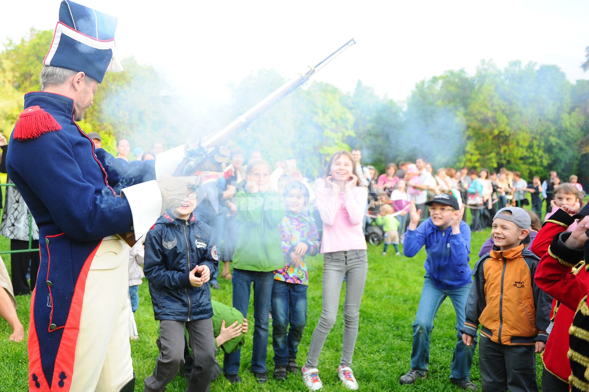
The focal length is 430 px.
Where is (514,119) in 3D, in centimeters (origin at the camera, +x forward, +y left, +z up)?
(1911, -975, 339)

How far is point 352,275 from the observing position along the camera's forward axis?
467cm

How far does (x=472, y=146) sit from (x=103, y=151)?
2602 centimetres

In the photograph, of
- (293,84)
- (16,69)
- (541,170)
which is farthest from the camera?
(541,170)

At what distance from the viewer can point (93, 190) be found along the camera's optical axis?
6.65 feet

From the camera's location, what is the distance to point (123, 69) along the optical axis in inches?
107

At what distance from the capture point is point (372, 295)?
7.64 m

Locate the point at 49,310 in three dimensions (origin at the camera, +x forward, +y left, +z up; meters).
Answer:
(2.04, 1.16, -0.54)

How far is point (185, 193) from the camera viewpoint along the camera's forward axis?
2.31m

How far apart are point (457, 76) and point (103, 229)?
81.4 ft

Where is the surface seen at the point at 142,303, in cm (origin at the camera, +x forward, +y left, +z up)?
(658, 232, -165)

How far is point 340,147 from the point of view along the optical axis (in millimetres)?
13898

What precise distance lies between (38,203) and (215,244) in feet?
7.60

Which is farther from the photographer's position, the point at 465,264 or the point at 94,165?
the point at 465,264

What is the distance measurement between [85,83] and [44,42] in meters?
14.4

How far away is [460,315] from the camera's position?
4758mm

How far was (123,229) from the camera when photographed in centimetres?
208

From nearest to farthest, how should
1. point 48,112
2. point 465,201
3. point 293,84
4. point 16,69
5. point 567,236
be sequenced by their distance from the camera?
point 48,112, point 567,236, point 293,84, point 465,201, point 16,69

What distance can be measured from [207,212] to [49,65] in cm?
499

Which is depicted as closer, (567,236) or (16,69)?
(567,236)

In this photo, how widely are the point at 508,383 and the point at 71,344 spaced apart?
3389 millimetres

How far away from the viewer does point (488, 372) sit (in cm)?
378

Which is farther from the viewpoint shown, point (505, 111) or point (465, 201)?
point (505, 111)
